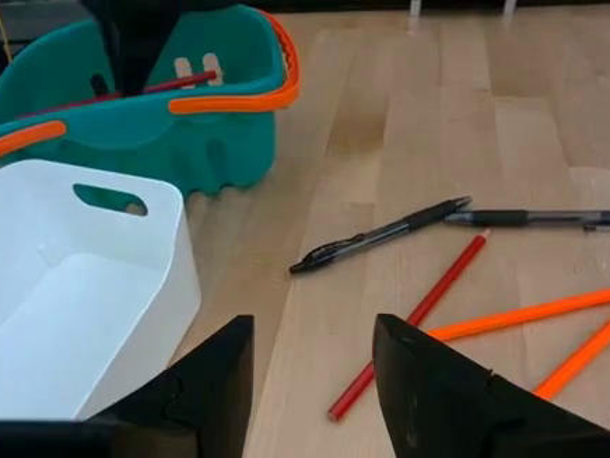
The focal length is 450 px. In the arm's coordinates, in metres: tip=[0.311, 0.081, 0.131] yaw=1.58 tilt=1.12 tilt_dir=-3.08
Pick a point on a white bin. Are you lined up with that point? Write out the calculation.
White bin: pixel (34, 308)
Going straight down, the gripper lands: below the image
Error right in the image ≈ -0.190 m
Error up in the image ≈ 0.124 m
Image right, in the arm's axes = (cos(yaw), sin(yaw)) = (cos(1.58), sin(1.58)) = (-0.009, 1.000)
Image up, in the arm's axes = (-sin(yaw), cos(yaw)) = (-1.000, -0.009)
Move = error right × image right + error up × image up = -0.190 × (-0.009, 1.000) + 0.124 × (-1.000, -0.009) = (-0.122, -0.191) m
Goal = tip + move = (0.311, 0.081) + (-0.122, -0.191) = (0.189, -0.110) m
Length of the move = √((-0.122)² + (-0.191)²) = 0.227 m
Lined up (within 0.02 m)? 0.227 ≥ 0.02, so no
